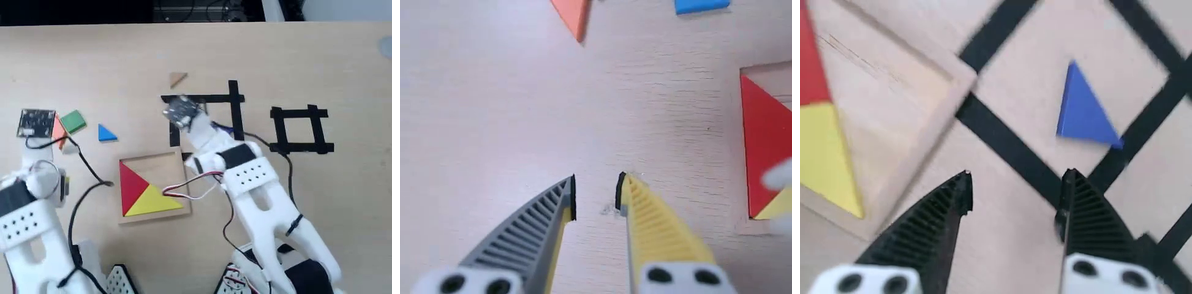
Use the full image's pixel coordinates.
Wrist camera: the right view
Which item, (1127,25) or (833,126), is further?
(1127,25)

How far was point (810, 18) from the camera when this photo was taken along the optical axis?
162 mm

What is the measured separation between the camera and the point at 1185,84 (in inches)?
7.95

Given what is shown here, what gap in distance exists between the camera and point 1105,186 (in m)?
0.199

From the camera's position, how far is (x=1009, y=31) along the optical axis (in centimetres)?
18.0

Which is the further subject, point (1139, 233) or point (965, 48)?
point (1139, 233)

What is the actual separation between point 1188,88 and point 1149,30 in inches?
2.04

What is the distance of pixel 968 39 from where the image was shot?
17.7cm

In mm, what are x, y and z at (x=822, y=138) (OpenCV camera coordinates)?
(-101, -3, 166)

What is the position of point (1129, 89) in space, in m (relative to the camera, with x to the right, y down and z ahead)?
(0.096, -0.038, 0.196)

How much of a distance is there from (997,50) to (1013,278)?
0.508 ft

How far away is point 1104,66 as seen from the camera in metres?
0.192

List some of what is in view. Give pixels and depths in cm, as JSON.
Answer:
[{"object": "dark blue triangle", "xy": [1083, 114], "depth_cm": 18.3}]

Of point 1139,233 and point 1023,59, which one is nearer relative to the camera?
point 1023,59

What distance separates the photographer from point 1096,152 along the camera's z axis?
0.196 meters

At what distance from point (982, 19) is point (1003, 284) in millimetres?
177

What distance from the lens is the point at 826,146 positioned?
16.7 cm

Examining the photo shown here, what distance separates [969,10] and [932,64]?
0.042 metres
